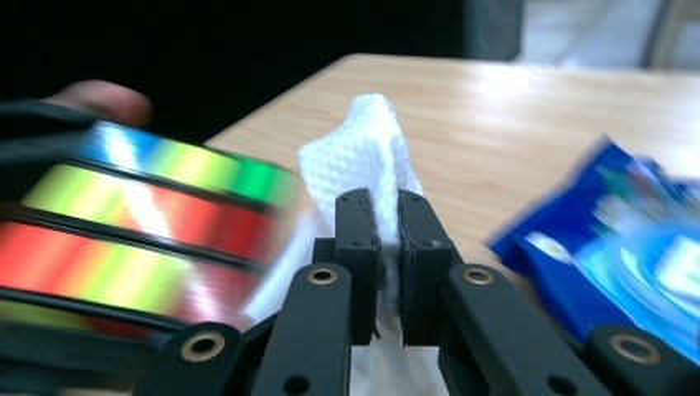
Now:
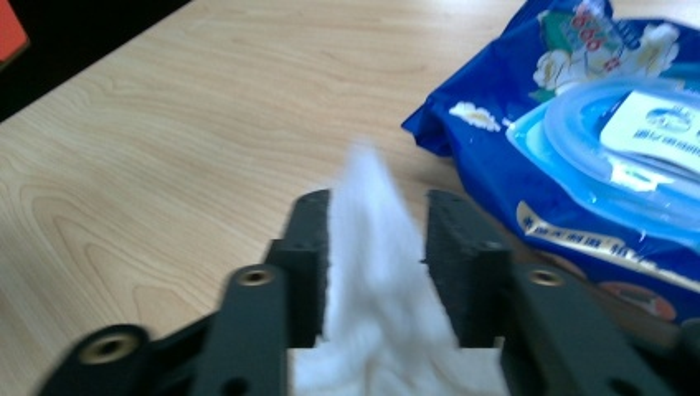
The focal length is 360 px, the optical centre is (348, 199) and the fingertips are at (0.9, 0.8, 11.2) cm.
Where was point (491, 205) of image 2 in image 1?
[566, 322]
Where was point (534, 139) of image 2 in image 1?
[601, 272]
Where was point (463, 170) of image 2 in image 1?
[541, 291]
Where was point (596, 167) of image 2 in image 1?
[654, 302]
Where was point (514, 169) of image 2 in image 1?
[586, 297]
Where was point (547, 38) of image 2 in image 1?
[607, 185]
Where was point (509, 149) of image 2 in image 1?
[581, 279]
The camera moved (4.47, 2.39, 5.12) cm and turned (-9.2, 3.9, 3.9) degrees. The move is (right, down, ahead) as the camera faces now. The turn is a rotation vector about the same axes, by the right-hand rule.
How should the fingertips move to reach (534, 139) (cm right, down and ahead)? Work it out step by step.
Match in image 1: (601, 272)
Lens distortion: small
With the camera's turn undone = (601, 272) rotated by (9.2, -3.9, -3.9) degrees = (565, 196)
Shift in y = 196 - 139 = 57 px
Pixels from centre = 196 - 199 = -3 px
Depth = (focal length * move down - pixels from centre * move ahead) / shift = (360 * 2.39 - (-3) * 5.12) / 57 = (860.4 - (-15.36)) / 57 = 875.76 / 57 = 15.4 cm
Right of the camera = (x - centre x) * depth / focal length = (534 - 348) * 15.4 / 360 = 8.0 cm
Down from the camera = (y - centre y) * depth / focal length = (139 - 199) * 15.4 / 360 = -2.6 cm
From the fingertips = (right, down, depth) - fingertips = (8.0, -2.6, 15.4) - (0.9, 0.8, 11.2) = (7.1, -3.4, 4.2) cm
Between the fingers? no
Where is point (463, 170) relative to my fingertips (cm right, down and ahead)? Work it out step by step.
Match in image 1: (541, 291)
Lens distortion: small
With the camera's turn undone = (541, 291) rotated by (9.2, -3.9, -3.9) degrees = (510, 218)
Shift in y = 218 - 170 = 48 px
Pixels from centre = 218 - 199 = 19 px
Depth = (focal length * move down - pixels from centre * move ahead) / shift = (360 * 2.39 - 19 * 5.12) / 48 = (860.4 - 97.28) / 48 = 763.12 / 48 = 15.9 cm
Right of the camera = (x - centre x) * depth / focal length = (463 - 348) * 15.9 / 360 = 5.1 cm
Down from the camera = (y - centre y) * depth / focal length = (170 - 199) * 15.9 / 360 = -1.3 cm
From the fingertips = (right, down, depth) - fingertips = (5.1, -1.3, 15.9) - (0.9, 0.8, 11.2) = (4.2, -2.1, 4.7) cm
Between the fingers? no
